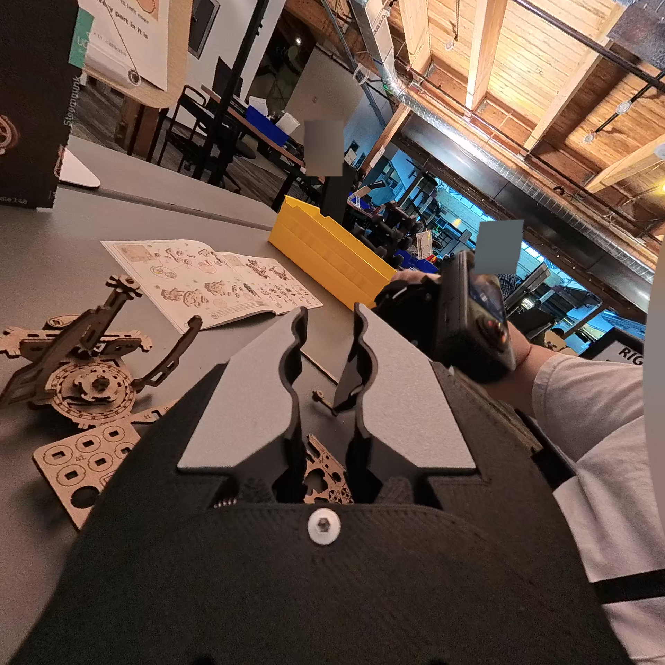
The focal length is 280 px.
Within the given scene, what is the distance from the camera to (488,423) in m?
0.07

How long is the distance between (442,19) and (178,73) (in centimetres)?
579.8

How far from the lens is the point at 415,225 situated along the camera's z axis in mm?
1607

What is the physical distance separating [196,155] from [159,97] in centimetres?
211.7

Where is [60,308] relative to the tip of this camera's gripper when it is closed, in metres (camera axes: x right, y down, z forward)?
(-0.202, -0.003, 0.055)

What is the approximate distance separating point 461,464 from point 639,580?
282 mm

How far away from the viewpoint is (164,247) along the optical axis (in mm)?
334

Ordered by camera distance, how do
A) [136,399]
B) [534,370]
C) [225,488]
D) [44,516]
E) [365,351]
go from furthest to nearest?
1. [534,370]
2. [136,399]
3. [44,516]
4. [365,351]
5. [225,488]

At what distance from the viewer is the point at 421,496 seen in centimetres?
6.4

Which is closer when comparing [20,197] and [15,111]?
[15,111]

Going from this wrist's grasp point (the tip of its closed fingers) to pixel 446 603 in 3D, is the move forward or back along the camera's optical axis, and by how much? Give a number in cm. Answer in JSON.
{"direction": "back", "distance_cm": 11.1}

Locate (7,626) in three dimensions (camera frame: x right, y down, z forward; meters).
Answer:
(-0.120, 0.108, 0.103)

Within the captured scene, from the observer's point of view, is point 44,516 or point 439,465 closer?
point 439,465

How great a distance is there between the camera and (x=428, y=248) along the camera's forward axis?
2.36 metres

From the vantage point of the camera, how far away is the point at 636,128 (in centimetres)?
334.9

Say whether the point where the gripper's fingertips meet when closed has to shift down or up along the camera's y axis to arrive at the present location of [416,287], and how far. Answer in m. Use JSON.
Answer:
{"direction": "up", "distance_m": 0.022}

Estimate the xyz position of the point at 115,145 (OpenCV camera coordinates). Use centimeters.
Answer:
(-184.4, -158.7, 237.4)

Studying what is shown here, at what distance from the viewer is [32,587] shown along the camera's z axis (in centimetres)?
11.2

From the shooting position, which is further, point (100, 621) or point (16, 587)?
point (16, 587)

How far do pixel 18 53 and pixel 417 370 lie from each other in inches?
13.36

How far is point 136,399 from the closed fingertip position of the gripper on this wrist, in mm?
153

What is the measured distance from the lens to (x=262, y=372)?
9.1 centimetres

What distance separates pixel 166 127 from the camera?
381.1 centimetres

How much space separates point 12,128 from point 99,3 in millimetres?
161

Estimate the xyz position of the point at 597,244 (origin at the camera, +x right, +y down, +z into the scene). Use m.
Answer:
(4.674, -1.546, 4.912)

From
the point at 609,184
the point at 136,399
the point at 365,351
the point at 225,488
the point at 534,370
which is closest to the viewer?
the point at 225,488

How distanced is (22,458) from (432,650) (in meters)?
0.20
